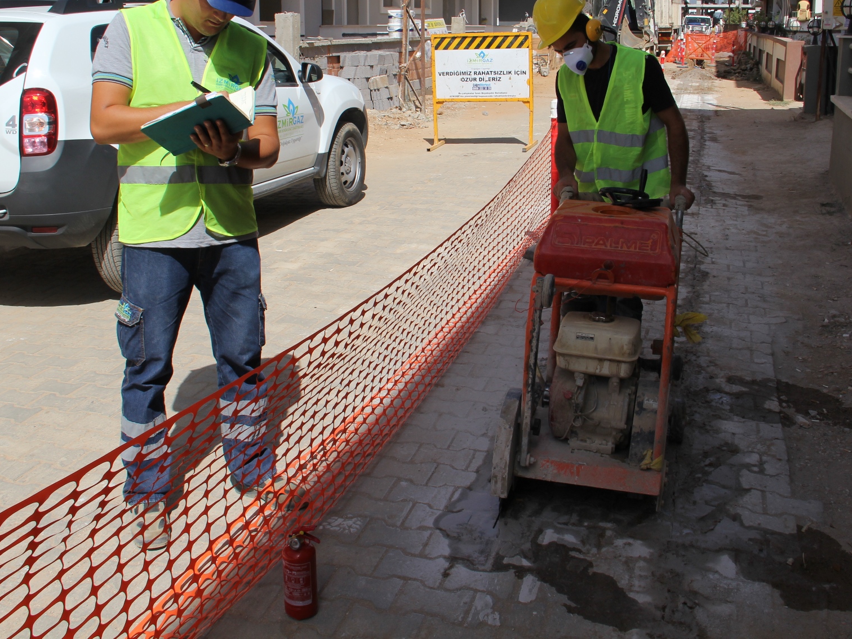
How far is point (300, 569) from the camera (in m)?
2.609
